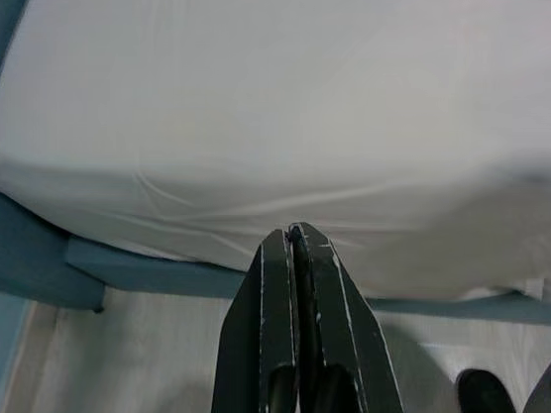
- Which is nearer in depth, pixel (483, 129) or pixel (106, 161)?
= pixel (483, 129)
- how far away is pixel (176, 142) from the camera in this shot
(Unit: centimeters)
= 33.5
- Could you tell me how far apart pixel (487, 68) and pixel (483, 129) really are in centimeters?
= 5.4
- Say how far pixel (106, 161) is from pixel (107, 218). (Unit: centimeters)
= 7.1
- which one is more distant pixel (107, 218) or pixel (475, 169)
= pixel (107, 218)
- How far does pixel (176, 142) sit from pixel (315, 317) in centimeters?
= 28.7
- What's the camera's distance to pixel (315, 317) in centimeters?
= 7.2
